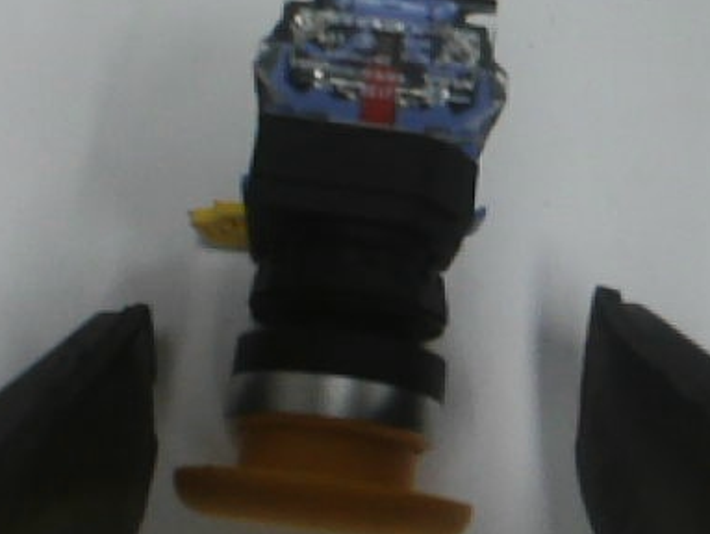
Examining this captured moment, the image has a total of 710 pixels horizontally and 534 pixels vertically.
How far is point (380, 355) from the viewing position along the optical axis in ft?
0.392

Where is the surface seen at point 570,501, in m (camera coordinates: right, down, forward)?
(0.033, 0.036, 0.146)

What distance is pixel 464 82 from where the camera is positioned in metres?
0.131

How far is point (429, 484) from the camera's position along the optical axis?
0.479ft

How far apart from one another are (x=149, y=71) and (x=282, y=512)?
0.276ft

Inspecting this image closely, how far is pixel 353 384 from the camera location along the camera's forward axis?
0.386ft

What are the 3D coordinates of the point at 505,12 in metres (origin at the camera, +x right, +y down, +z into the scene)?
(0.028, -0.047, 0.165)

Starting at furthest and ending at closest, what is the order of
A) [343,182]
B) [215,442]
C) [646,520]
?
[215,442] → [343,182] → [646,520]

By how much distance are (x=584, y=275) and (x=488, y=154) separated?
0.026 m

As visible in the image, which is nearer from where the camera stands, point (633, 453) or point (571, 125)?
point (633, 453)

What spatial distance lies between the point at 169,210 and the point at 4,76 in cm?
3.9

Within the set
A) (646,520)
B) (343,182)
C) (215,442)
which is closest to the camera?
(646,520)

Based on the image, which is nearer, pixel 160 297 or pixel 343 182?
pixel 343 182

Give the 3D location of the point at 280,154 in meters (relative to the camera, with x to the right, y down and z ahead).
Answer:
(-0.010, -0.016, 0.127)

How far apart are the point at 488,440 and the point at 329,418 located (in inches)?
1.60

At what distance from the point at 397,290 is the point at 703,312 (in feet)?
0.198

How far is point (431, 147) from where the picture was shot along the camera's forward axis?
128mm

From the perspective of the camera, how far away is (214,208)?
14.4 centimetres

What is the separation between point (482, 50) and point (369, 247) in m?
0.035

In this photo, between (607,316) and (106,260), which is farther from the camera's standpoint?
(106,260)

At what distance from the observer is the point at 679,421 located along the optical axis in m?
0.095

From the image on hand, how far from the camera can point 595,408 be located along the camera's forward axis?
119 mm

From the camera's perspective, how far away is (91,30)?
0.163 meters
